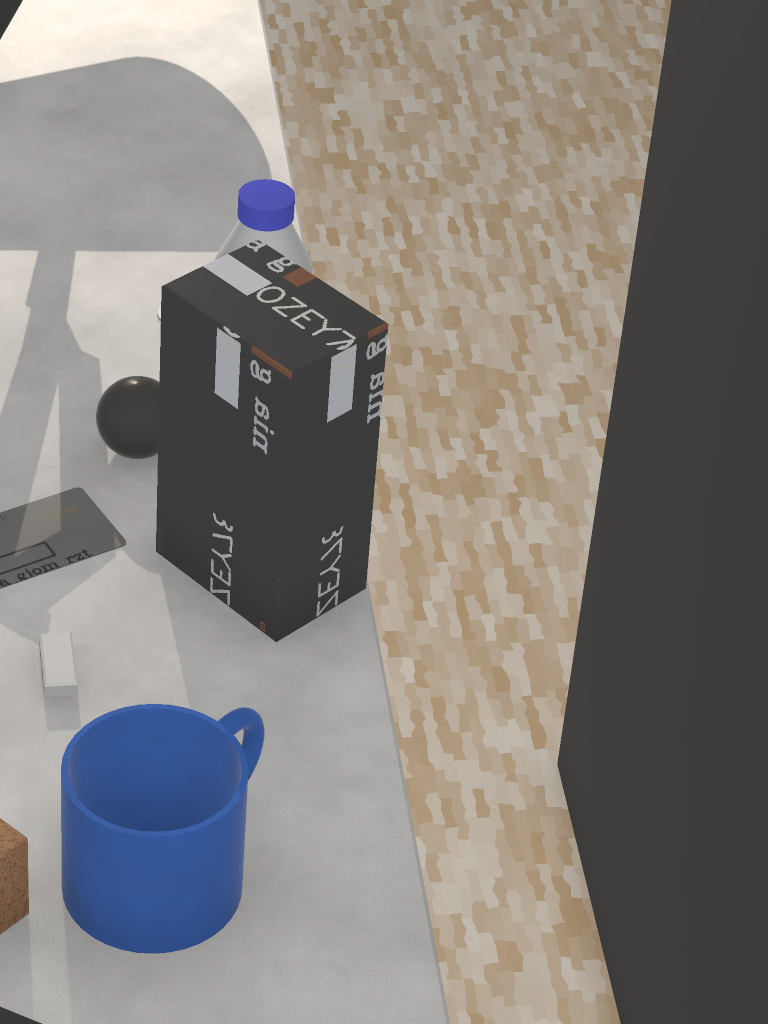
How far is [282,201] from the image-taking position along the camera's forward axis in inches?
58.87

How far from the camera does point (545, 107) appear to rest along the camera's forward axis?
3647 millimetres

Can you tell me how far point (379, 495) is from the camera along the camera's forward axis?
3022 millimetres

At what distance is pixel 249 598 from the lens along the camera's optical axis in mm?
1449

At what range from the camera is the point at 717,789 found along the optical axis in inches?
83.89

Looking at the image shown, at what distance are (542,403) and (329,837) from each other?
1.850 meters

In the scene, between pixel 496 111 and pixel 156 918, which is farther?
pixel 496 111

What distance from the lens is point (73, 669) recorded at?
4.624ft

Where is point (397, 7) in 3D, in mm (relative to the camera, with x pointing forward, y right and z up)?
(3818, 18, 677)

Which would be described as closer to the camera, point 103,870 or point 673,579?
point 103,870

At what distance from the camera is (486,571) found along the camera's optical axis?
9.640 ft

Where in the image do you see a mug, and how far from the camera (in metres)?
(156,793), 1.332 metres

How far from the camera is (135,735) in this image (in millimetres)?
1306

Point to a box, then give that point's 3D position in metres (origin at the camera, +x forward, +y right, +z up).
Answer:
(268, 436), at (1.375, -0.056, 0.036)

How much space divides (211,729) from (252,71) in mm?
700

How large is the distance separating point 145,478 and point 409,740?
122.9cm

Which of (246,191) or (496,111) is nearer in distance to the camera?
(246,191)

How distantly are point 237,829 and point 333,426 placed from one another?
222mm

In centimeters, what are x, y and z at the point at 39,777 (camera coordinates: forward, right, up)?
(136.4, -16.5, -12.7)
